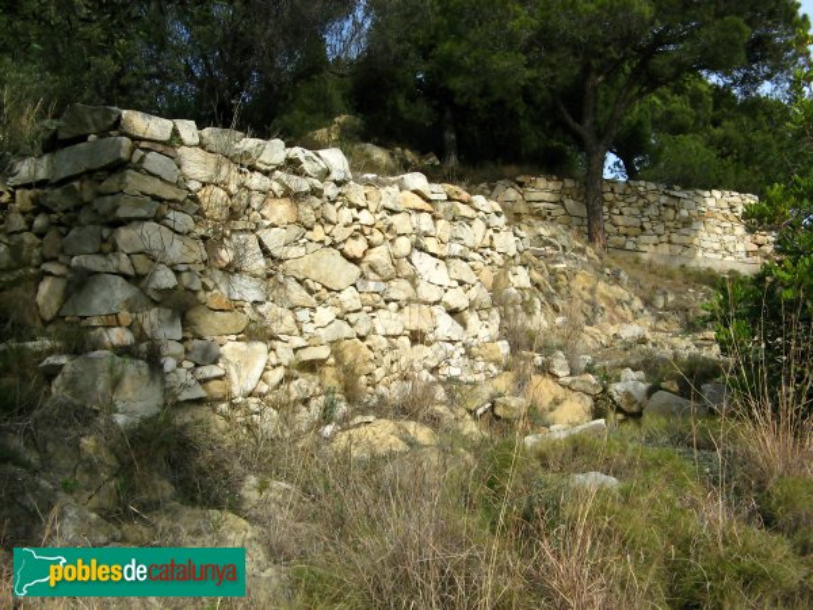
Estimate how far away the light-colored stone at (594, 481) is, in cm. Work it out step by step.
Edges: (569, 478), (619, 482)
True size ≈ 25.0 cm
Size in pixels = √((619 − 569)² + (482 − 478)²) = 50 px
Focal length ≈ 710 px
Depth = focal length × true size ÷ size in pixels = 710 × 25.0 ÷ 50 = 355.0 cm
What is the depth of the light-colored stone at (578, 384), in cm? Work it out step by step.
Edges: (559, 378), (602, 391)
True size ≈ 39.0 cm
Size in pixels = √((602 − 559)² + (391 − 378)²) = 45 px
Depth = focal length × true size ÷ size in pixels = 710 × 39.0 ÷ 45 = 615.3 cm
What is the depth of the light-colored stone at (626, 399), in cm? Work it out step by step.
Edges: (607, 389), (648, 389)
True size ≈ 33.9 cm
Size in pixels = 648 − 607 = 41 px
Depth = focal length × true size ÷ size in pixels = 710 × 33.9 ÷ 41 = 587.0 cm
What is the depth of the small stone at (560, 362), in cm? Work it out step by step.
Edges: (559, 350), (559, 377)
True size ≈ 24.4 cm
Size in pixels = 377 − 350 = 27 px
Depth = focal length × true size ÷ size in pixels = 710 × 24.4 ÷ 27 = 641.6 cm
